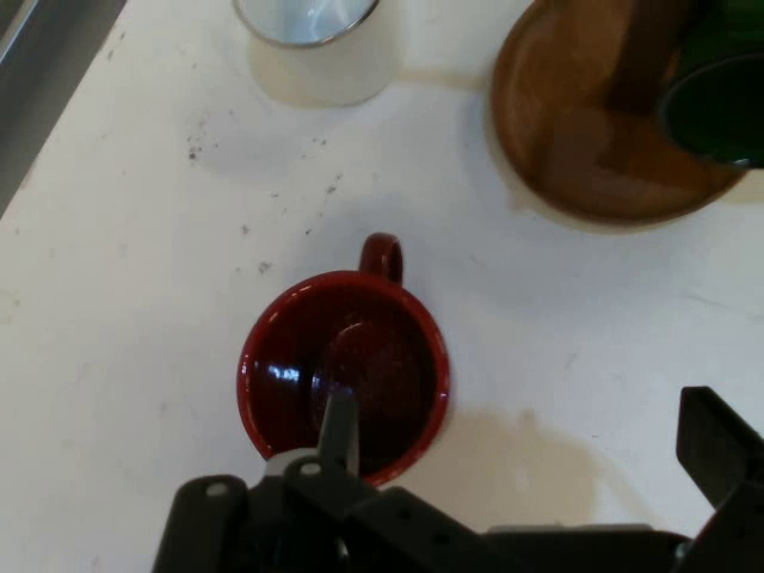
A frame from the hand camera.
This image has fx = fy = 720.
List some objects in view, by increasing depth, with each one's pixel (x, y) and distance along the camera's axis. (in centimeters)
- green cup: [713, 108]; 33.0 cm
- white enamel cup: [332, 51]; 39.2 cm
- brown wooden plate: [553, 80]; 41.1 cm
- red mug: [361, 333]; 41.8 cm

